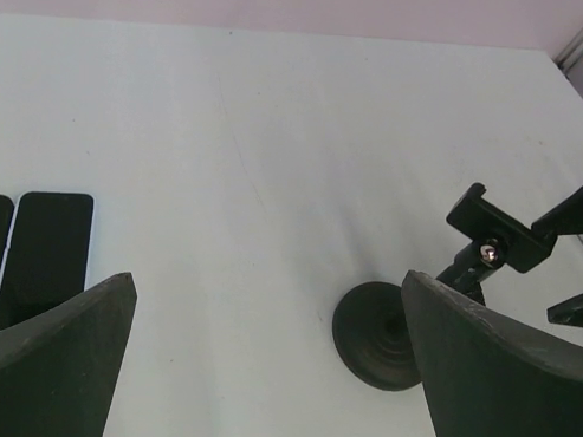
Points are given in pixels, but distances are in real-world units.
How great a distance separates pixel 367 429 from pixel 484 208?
22.6 cm

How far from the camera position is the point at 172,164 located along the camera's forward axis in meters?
0.522

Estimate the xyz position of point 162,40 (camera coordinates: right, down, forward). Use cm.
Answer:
(-17.8, -24.6, 63.0)

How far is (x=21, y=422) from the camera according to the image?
8.2 centimetres

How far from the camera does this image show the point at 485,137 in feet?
2.331

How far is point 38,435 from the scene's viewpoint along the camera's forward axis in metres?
0.087

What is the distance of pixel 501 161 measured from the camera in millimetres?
689

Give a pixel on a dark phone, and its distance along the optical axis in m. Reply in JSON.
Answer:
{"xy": [44, 258], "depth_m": 0.413}

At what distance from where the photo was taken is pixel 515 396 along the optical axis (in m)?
0.082

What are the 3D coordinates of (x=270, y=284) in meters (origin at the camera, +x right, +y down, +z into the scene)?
(-0.022, 0.067, 0.475)

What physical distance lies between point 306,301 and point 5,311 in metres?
0.276

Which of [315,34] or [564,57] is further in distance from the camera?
[564,57]

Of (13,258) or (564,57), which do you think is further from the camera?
(564,57)

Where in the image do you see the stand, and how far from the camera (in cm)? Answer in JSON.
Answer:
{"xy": [381, 334], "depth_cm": 46.2}

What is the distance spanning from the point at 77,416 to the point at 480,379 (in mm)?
90

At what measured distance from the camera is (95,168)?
19.28 inches

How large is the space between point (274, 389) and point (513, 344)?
0.360 metres

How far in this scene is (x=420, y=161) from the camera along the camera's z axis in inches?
25.19
